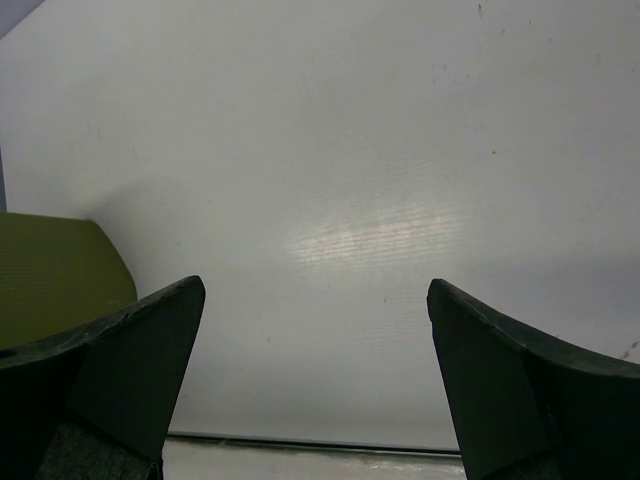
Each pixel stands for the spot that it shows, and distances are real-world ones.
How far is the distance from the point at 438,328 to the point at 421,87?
270 millimetres

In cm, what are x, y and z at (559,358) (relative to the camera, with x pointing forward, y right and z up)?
(7.3, 4.4, -2.3)

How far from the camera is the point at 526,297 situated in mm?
310

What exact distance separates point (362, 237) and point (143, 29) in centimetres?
42.3

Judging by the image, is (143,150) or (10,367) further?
(143,150)

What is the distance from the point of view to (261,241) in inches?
17.02

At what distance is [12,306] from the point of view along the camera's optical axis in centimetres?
40.8

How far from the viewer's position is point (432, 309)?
142 mm

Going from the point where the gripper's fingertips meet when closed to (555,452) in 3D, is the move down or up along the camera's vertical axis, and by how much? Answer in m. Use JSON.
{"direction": "down", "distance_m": 0.018}

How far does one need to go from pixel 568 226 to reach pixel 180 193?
1.378 ft

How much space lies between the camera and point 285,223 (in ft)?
1.367

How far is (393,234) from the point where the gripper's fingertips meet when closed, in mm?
222

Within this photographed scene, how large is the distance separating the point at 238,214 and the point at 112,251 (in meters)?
0.231

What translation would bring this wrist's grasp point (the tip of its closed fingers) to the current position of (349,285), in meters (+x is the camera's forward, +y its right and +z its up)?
(0.234, 0.026, -0.028)

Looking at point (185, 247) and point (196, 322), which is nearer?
point (196, 322)

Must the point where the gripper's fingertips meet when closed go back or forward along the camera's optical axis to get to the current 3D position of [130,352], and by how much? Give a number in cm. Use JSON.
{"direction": "back", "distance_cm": 5.1}

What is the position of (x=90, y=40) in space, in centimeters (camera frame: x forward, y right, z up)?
(58.0, -35.7, 29.4)

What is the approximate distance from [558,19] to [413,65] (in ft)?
0.371

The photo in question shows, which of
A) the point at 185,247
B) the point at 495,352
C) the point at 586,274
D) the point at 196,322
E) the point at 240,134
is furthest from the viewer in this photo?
the point at 185,247

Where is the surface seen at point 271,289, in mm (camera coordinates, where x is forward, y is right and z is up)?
(427, -62, -57)

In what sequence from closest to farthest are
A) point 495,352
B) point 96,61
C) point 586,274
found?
1. point 495,352
2. point 586,274
3. point 96,61

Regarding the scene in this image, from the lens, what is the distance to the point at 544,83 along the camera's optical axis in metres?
0.299

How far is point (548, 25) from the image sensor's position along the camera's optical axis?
0.973 ft

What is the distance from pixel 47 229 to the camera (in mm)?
493

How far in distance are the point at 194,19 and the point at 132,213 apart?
10.40 inches

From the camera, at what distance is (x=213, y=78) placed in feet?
1.515

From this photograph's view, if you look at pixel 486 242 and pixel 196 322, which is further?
pixel 486 242
